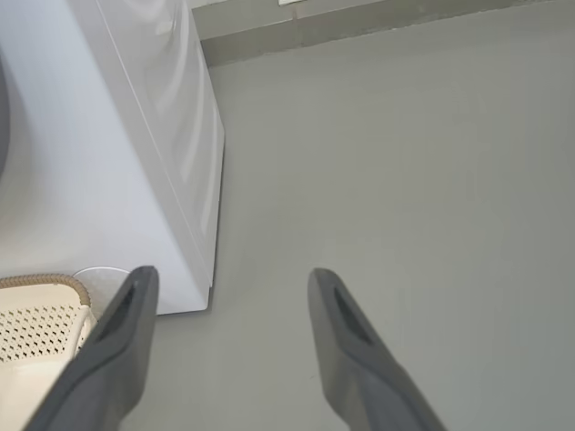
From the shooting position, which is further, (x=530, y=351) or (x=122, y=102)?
(x=530, y=351)

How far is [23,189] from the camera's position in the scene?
39.0cm

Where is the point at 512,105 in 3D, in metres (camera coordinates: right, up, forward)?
(0.356, 0.177, 0.759)

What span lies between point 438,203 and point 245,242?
0.263m

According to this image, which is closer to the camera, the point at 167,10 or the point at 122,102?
the point at 122,102

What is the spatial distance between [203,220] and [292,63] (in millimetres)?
583

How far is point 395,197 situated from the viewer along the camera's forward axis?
2.125 feet

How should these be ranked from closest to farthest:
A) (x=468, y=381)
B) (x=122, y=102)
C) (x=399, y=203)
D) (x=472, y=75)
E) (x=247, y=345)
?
1. (x=122, y=102)
2. (x=468, y=381)
3. (x=247, y=345)
4. (x=399, y=203)
5. (x=472, y=75)

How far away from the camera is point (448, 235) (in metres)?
0.582

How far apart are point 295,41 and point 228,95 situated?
204 mm

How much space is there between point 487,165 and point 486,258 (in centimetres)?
17.6

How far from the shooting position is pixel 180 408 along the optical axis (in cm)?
46.4

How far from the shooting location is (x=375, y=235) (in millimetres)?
601

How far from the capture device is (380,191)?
0.662 m

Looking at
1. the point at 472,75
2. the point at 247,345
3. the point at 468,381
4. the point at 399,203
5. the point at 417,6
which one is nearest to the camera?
the point at 468,381

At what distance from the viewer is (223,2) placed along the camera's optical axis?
3.528 ft

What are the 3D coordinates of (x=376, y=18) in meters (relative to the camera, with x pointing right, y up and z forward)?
(0.193, 0.433, 1.000)

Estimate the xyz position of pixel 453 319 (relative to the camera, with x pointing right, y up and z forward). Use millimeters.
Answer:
(171, -109, 495)

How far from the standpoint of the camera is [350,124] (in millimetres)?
801

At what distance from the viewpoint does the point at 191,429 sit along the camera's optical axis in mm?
445

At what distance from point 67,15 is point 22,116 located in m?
0.102

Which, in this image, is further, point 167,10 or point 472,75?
point 472,75
